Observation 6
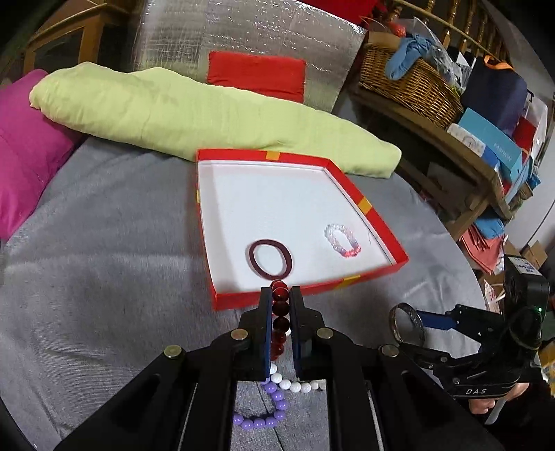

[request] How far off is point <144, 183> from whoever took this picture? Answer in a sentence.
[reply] It's about 26.2 centimetres away.
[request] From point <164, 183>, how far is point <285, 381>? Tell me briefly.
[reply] Around 29.4 centimetres.
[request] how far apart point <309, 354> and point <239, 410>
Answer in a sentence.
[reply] They're about 11.1 centimetres apart.
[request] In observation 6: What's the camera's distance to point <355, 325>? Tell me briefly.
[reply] Maybe 20.5 centimetres.
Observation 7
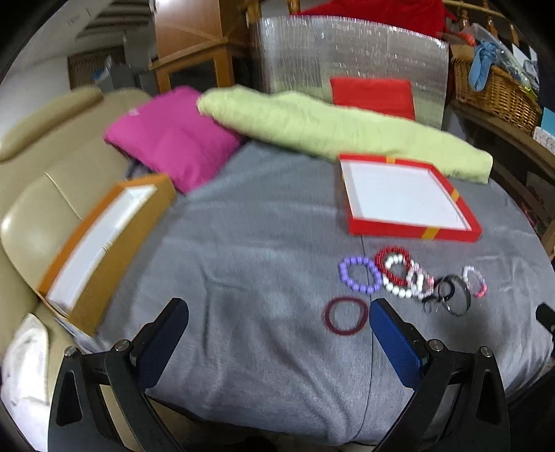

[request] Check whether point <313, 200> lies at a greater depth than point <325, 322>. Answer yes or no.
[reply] yes
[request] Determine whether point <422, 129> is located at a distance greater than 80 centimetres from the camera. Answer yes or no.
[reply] no
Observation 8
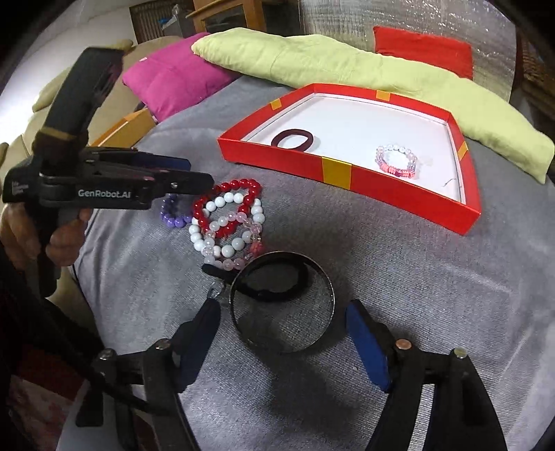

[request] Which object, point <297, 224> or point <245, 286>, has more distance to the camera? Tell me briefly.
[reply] Farther: point <297, 224>
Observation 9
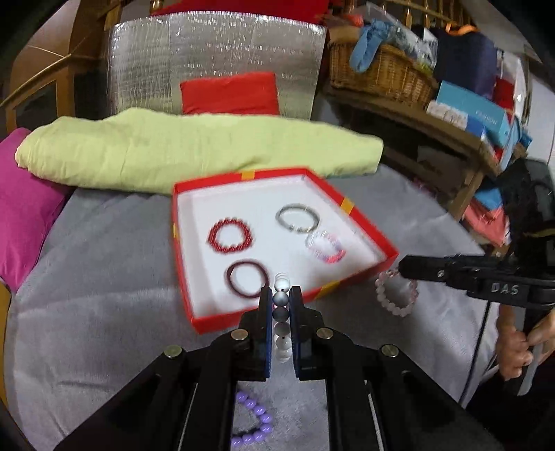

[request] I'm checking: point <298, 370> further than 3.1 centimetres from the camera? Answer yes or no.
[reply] yes
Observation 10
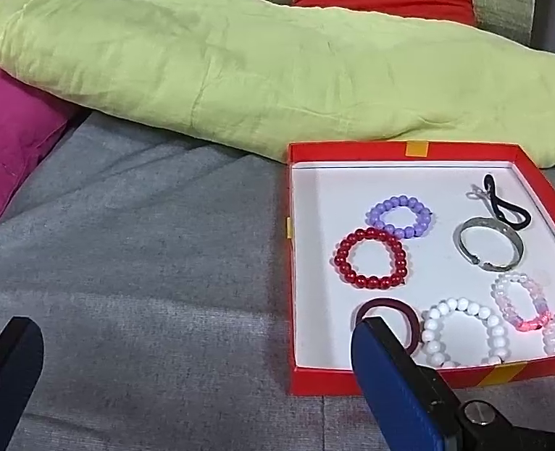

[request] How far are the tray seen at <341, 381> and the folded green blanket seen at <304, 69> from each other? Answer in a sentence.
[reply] My estimate is 33.1 centimetres.
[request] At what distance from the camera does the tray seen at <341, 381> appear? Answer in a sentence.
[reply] The tray seen at <341, 381> sits about 25.0 centimetres away.
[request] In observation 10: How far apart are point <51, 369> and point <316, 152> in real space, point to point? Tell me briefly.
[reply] Somewhere around 32.0 centimetres.
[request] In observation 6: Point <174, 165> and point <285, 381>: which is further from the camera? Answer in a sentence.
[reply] It's point <174, 165>.
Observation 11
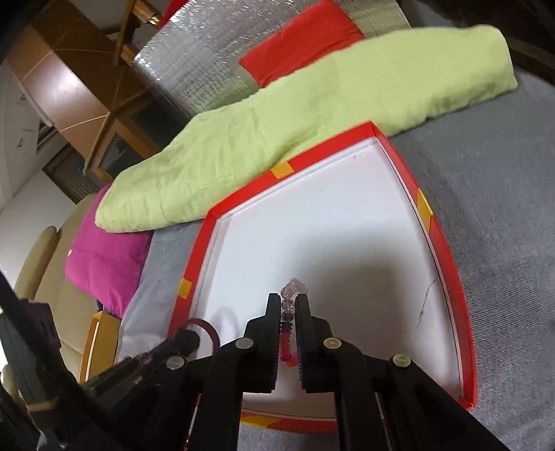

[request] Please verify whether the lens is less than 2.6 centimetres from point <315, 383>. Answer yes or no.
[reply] no
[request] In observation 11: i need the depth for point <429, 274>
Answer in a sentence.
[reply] The camera is 12.0 centimetres from point <429, 274>.
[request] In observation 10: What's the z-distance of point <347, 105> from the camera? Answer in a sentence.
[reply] It's roughly 45.3 centimetres from the lens.
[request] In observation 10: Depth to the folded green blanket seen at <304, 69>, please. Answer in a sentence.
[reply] I'd estimate 45.8 centimetres.
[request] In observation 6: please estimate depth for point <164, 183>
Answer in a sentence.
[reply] The depth is 27.6 centimetres.
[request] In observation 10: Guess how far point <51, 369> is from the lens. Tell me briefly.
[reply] Around 26.4 centimetres.
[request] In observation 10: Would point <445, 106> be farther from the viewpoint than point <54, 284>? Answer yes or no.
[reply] yes
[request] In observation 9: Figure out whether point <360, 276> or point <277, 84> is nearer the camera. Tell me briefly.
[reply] Should be point <360, 276>.
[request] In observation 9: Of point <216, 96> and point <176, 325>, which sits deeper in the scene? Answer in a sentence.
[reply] Point <216, 96> is farther.
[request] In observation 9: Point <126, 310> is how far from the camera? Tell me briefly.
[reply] Close to 18.0 centimetres.
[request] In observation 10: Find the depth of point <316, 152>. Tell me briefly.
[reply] 45.2 centimetres.
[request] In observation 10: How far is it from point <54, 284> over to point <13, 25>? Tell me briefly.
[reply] Straight line: 29.6 centimetres.
